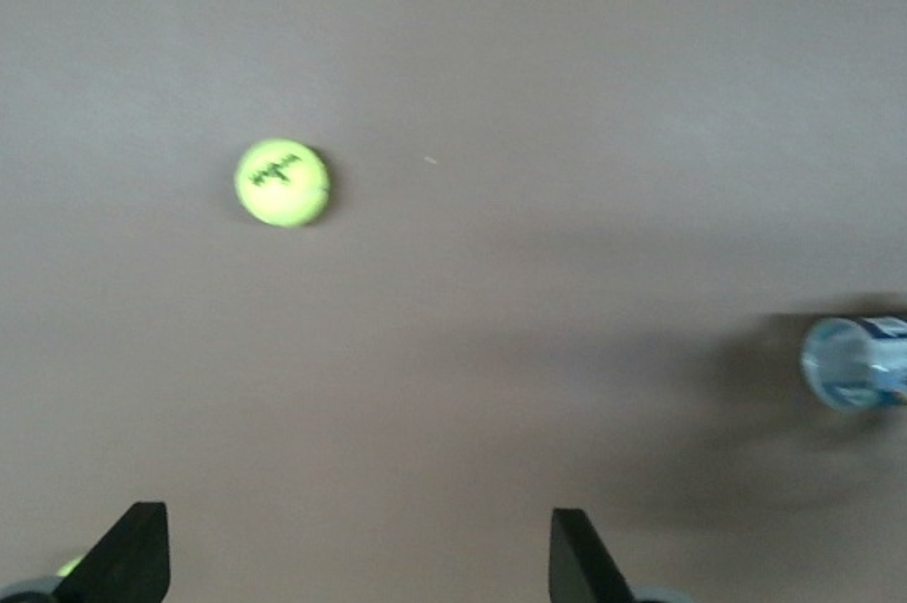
**Question:** Report the distance the ball at (x=282, y=178) lies ahead of the fingertips along the gripper's heading. Round it.
**Answer:** About 0.35 metres.

**Question:** Where does the ball at (x=282, y=178) sit, left or right, with respect to the gripper?
**Answer:** Left.

**Question:** To center the gripper's aim on the ball at (x=282, y=178), which vertical direction in the camera picture?
**Answer:** Up.

